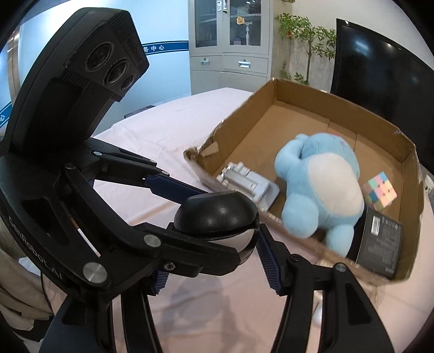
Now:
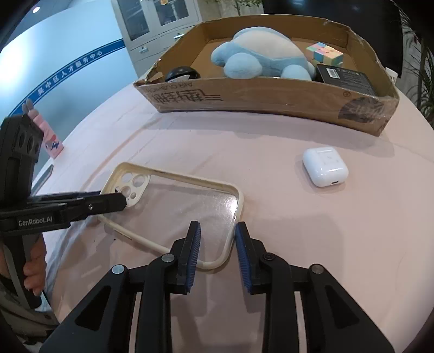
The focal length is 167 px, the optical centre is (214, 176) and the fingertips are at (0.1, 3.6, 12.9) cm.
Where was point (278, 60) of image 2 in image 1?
[336, 217]
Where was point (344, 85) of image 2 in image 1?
[376, 246]
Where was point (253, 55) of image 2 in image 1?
[317, 206]
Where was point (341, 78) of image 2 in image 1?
[379, 234]
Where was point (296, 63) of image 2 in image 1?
[349, 224]
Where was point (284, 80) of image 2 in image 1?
[328, 249]
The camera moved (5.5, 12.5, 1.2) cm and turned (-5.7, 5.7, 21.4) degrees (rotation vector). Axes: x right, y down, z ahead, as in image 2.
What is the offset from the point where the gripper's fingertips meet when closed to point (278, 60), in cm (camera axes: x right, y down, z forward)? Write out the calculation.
In image 1: (336, 217)
Lens distortion: too large to triangulate
Depth ≈ 16.2 cm
Right of the camera ≈ 8.0 cm
Down from the camera ≈ -14.7 cm
Offset = (right, down, depth) - fingertips = (8.0, -14.7, 16.2) - (0.1, 3.6, 12.9) = (7.9, -18.3, 3.3) cm
Between the fingers? no
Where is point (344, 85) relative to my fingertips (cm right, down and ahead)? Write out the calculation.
In image 1: (376, 246)
Lens distortion: too large to triangulate
Depth ≈ 15.6 cm
Right of the camera ≈ 18.4 cm
Down from the camera ≈ -12.9 cm
Offset = (right, down, depth) - fingertips = (18.4, -12.9, 15.6) - (0.1, 3.6, 12.9) = (18.3, -16.5, 2.7) cm
Between the fingers? no
